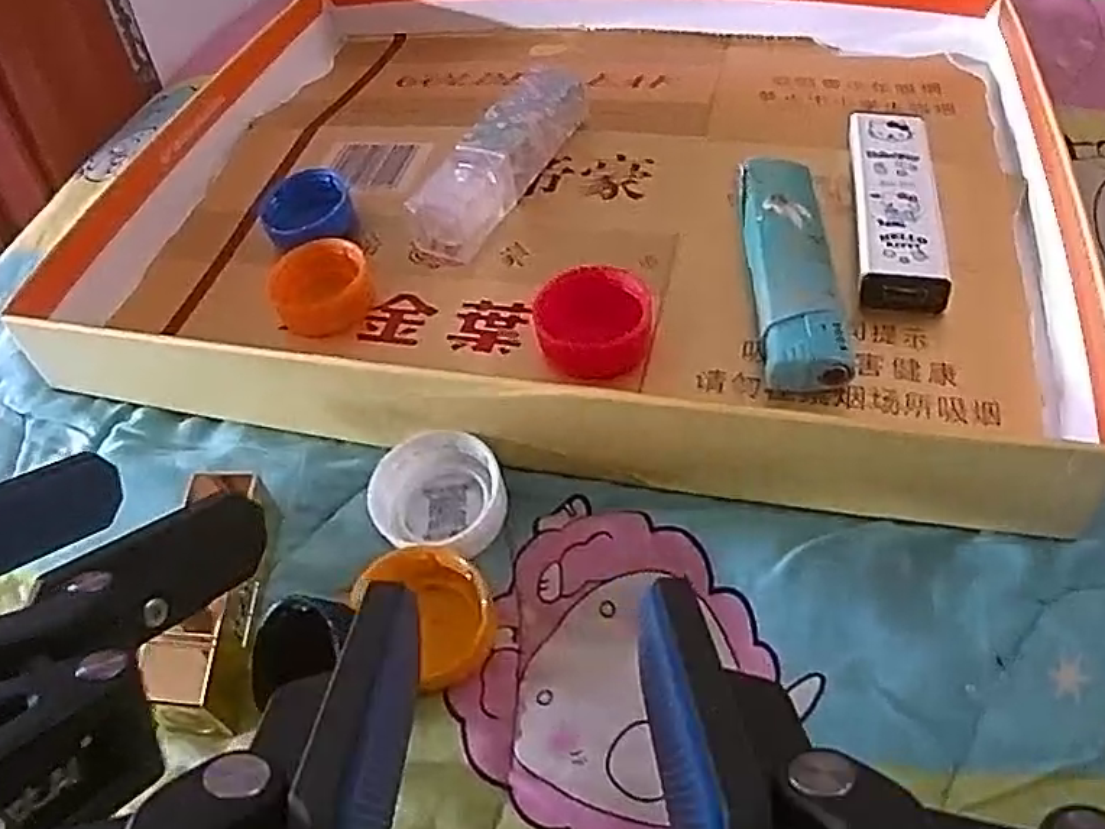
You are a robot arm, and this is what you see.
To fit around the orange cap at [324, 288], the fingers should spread 0.031 meters.
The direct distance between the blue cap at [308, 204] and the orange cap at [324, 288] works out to 0.041 meters.
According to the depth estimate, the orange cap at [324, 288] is 0.265 meters from the camera.
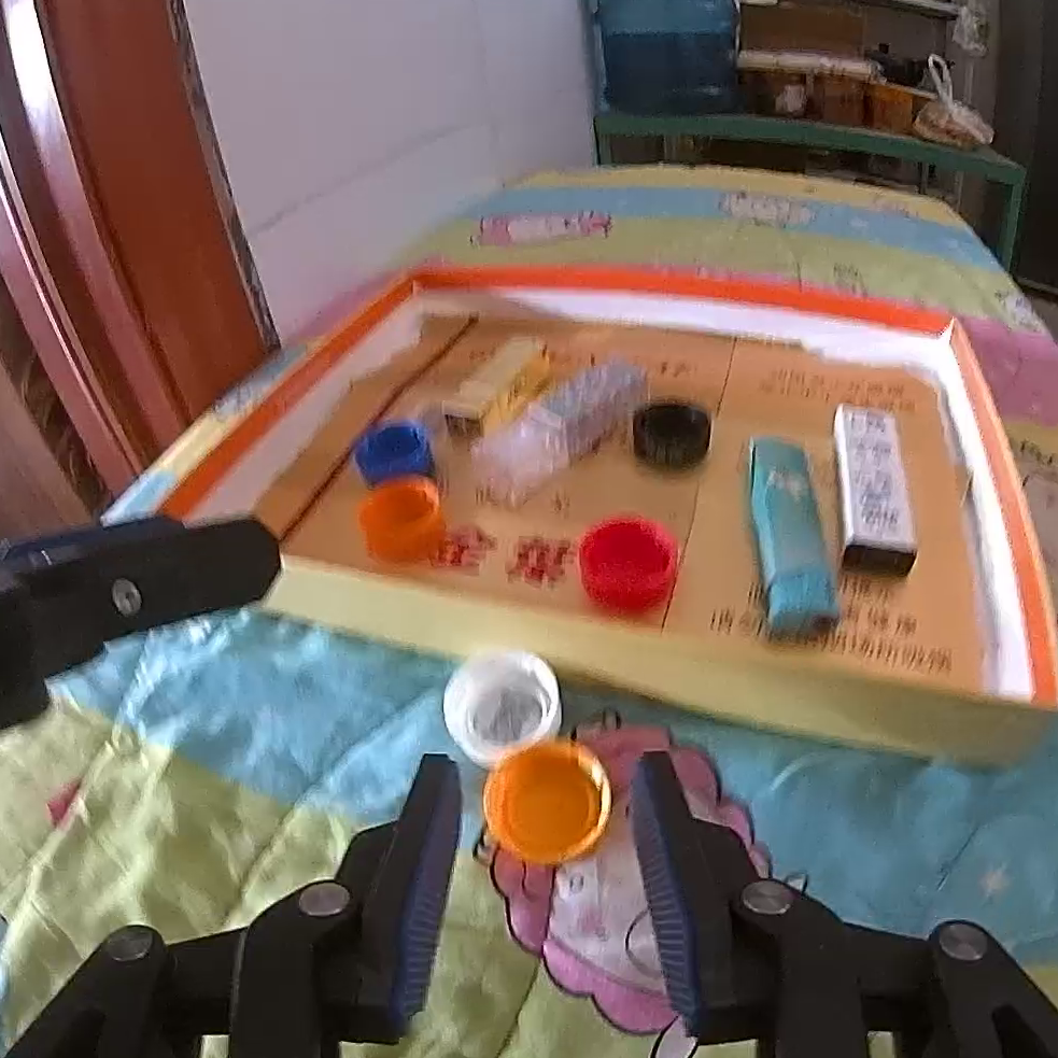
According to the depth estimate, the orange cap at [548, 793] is 0.159 meters from the camera.
